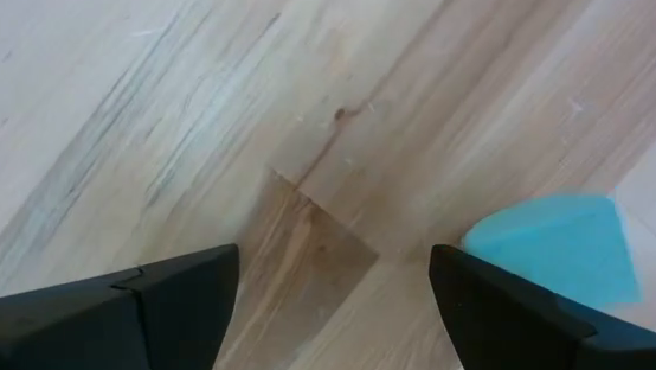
Do you need to move left to be aligned with the cyan block near <554, 240>? Answer yes or no.
=> no
What is the vertical displacement of the cyan block near <554, 240> from the gripper axis in the end effector's frame, in metres? No need to be exact.
=> Target offset 0.01 meters up.
